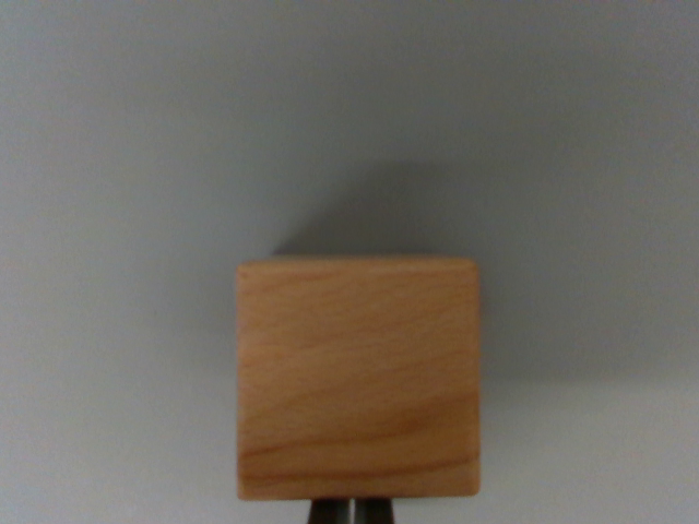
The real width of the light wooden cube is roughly 4 centimetres.
